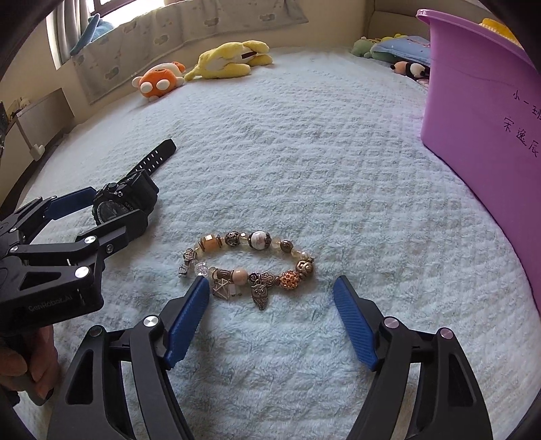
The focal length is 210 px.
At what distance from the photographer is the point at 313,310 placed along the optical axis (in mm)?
108

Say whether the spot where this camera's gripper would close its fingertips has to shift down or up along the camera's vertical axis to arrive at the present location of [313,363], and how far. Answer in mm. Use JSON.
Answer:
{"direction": "down", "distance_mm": 32}

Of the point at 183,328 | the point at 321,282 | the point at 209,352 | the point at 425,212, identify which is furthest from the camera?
the point at 425,212

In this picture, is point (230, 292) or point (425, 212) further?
point (425, 212)

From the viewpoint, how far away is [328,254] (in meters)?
0.128

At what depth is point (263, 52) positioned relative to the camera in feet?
1.561

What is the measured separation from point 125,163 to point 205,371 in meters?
0.274

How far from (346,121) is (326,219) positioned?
0.171 meters

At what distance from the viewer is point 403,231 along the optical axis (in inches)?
5.23

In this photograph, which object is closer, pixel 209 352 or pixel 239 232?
pixel 209 352

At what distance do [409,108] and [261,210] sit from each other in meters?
0.368

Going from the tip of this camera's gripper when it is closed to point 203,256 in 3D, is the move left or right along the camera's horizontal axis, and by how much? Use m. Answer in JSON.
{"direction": "left", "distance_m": 0.047}

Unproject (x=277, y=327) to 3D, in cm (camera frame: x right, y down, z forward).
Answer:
(0.3, 5.2, 10.4)

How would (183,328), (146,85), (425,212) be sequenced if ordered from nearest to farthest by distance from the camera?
1. (183,328)
2. (425,212)
3. (146,85)

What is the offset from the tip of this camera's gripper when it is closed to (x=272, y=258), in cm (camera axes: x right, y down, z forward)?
(-0.1, -1.9, 0.1)

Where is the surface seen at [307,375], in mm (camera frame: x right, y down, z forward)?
(18, 74, 86)

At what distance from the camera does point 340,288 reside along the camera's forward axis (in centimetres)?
10.5

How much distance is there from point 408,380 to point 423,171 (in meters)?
0.195

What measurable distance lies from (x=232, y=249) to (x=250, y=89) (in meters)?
0.351

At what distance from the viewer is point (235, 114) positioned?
0.854 feet

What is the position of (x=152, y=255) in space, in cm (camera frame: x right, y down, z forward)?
(-9.0, 1.8, 13.8)

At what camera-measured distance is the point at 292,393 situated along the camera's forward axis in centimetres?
8.1

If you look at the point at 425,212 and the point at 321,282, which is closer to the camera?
the point at 321,282

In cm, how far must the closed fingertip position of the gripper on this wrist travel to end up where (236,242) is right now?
3.9

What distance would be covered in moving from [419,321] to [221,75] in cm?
61.0

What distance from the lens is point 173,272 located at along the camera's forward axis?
0.128 metres

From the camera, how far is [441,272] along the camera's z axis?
4.34 inches
